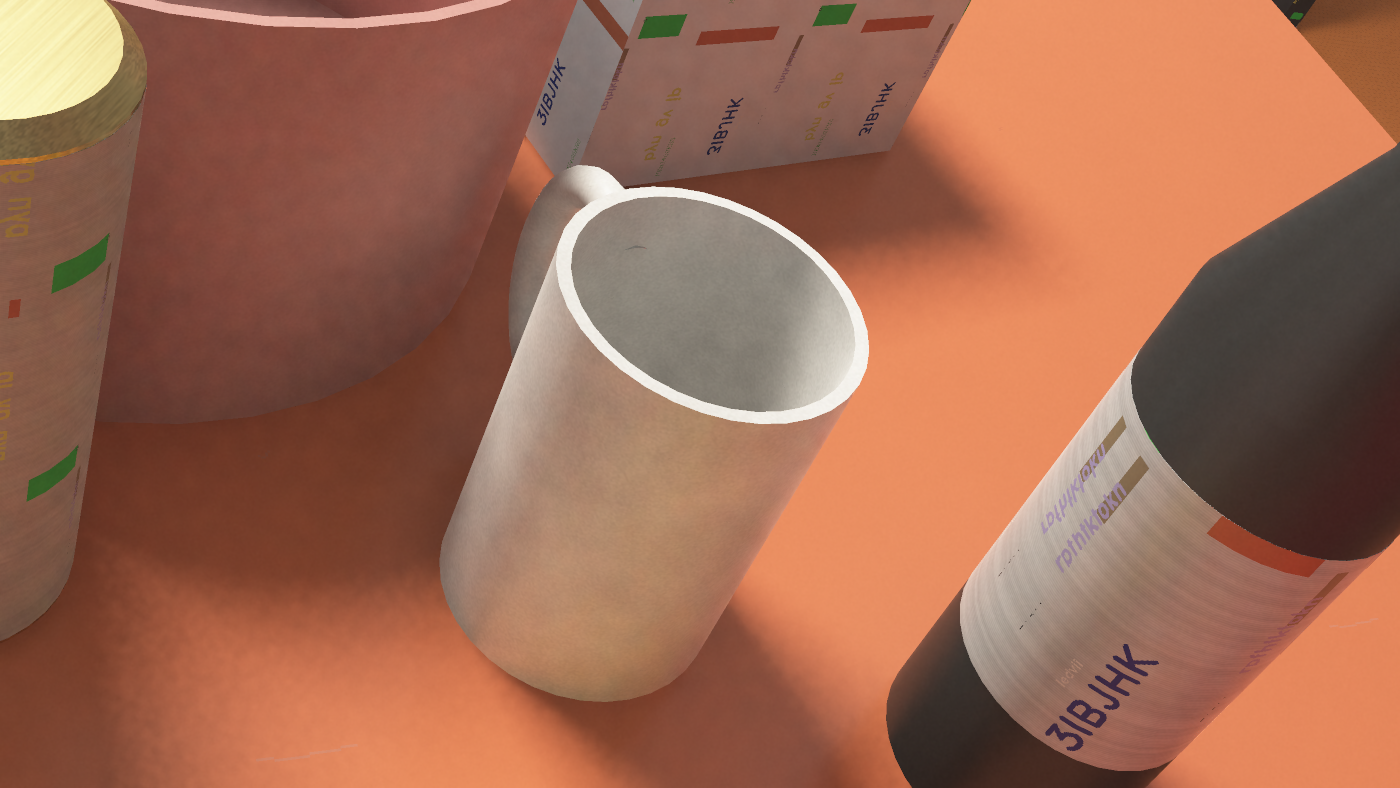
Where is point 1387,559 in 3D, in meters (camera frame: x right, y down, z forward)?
(0.210, 0.051, 0.512)

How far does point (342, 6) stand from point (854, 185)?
172 mm

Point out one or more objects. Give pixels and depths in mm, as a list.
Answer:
- mug (626,463): 321 mm

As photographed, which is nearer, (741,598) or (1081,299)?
(741,598)

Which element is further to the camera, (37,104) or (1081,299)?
(1081,299)

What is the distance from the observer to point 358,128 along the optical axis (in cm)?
34.0

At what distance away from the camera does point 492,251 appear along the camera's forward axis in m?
0.466

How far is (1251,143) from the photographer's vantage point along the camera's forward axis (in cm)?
67.0

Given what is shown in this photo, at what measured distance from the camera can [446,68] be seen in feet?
1.125

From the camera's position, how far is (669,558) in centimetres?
33.9

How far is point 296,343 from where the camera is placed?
383 millimetres

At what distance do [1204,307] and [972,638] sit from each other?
97mm

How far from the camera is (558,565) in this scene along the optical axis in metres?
0.345

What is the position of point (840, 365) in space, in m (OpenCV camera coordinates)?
(0.029, -0.006, 0.344)

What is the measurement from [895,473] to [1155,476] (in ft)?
0.488

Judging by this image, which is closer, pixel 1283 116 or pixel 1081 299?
pixel 1081 299

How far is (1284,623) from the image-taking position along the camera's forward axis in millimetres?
325

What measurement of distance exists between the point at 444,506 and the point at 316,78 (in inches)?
4.54
